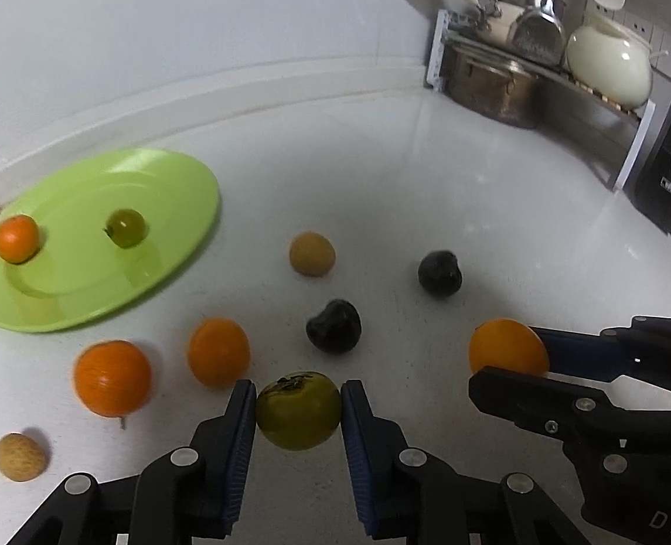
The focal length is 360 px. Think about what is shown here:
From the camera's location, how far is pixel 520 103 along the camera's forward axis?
0.502 m

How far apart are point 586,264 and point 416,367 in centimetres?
22.4

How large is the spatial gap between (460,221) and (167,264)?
230mm

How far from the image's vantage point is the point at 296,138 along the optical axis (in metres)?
0.375

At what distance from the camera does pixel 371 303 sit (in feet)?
0.709

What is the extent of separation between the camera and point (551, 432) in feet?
0.298

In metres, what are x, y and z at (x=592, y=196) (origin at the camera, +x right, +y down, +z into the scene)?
(0.359, -0.110, 0.398)

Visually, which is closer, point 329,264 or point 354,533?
point 354,533

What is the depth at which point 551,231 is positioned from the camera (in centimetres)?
30.7

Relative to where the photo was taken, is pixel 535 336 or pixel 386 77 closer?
pixel 535 336

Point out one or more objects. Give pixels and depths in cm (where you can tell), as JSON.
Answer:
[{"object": "white counter", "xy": [507, 230], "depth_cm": 29.5}, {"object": "green plate", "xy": [161, 264], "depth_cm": 19.9}, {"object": "cream kettle", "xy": [606, 55]}, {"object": "small green fruit", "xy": [127, 227], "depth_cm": 21.1}, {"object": "green persimmon", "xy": [296, 409], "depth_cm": 10.6}]

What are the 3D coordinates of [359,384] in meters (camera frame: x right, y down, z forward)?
(0.009, 0.037, 0.117)

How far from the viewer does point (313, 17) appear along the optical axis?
40.3 centimetres

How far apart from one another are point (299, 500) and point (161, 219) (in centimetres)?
21.3

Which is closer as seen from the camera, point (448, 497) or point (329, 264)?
point (448, 497)

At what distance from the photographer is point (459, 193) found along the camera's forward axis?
0.328 metres

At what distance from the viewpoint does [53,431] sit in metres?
0.129

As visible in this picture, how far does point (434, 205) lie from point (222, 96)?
281mm
